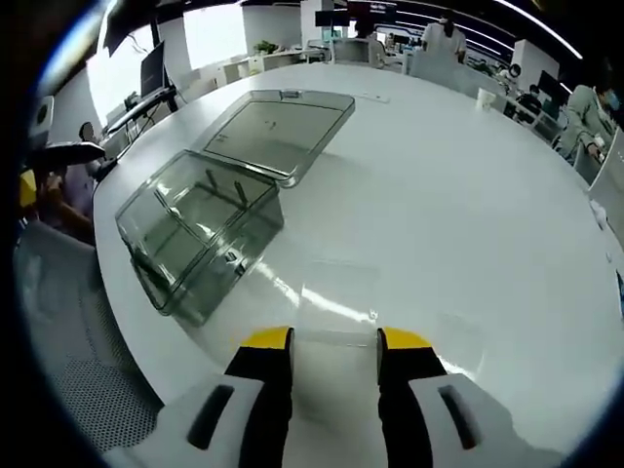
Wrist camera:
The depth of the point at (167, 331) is eleven centimetres.
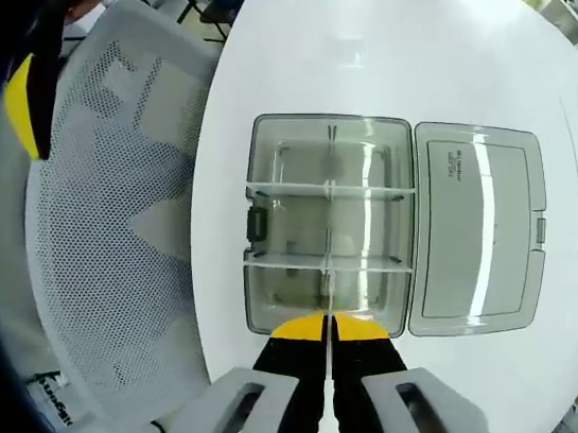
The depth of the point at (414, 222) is thirteen centimetres.
